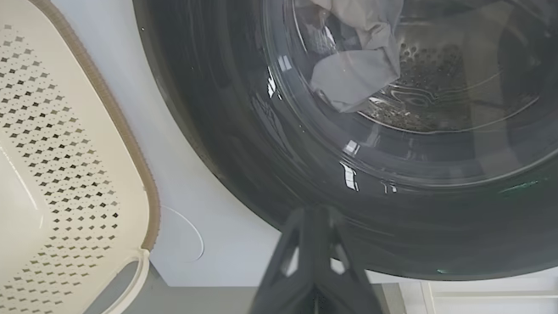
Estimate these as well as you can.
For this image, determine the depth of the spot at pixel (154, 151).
456 mm
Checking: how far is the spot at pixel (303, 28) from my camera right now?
387 mm
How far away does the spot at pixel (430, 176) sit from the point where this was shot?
368 mm
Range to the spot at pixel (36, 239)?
466 mm
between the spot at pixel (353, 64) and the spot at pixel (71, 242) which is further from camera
The spot at pixel (71, 242)
